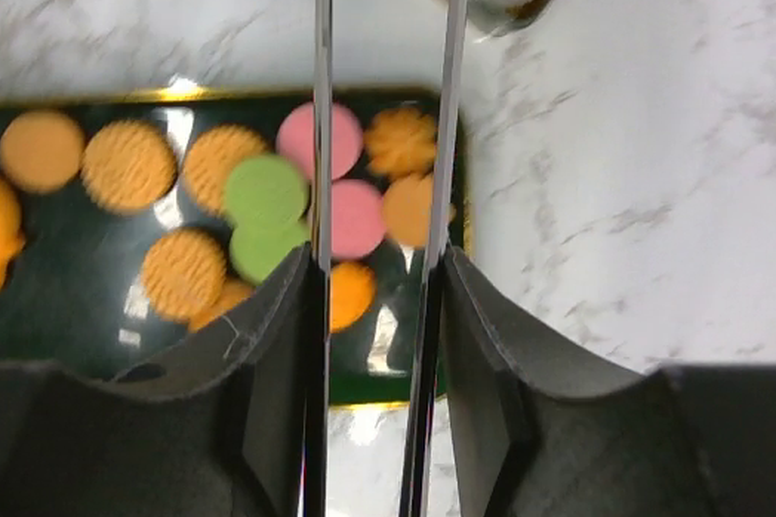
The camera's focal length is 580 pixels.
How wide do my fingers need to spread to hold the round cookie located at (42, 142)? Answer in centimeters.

About 4.7 cm.

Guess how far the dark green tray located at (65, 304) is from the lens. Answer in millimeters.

About 331 mm from the camera.

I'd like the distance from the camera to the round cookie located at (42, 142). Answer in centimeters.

The depth is 31.0 cm.

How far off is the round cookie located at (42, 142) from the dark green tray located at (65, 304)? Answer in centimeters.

~9.4 cm

